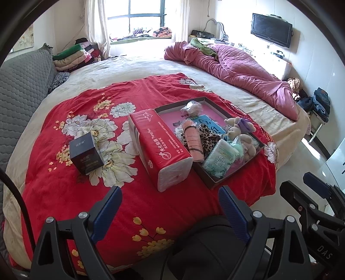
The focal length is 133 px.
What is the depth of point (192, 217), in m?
0.26
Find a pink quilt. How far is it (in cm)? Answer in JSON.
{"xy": [237, 71], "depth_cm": 68.9}
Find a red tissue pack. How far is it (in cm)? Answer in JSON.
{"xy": [161, 148], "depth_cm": 24.5}
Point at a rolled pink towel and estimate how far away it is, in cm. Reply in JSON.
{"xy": [193, 141], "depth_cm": 27.5}
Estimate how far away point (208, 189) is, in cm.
28.5
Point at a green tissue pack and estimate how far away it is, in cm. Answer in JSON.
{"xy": [220, 158], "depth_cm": 26.6}
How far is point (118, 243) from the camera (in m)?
0.20
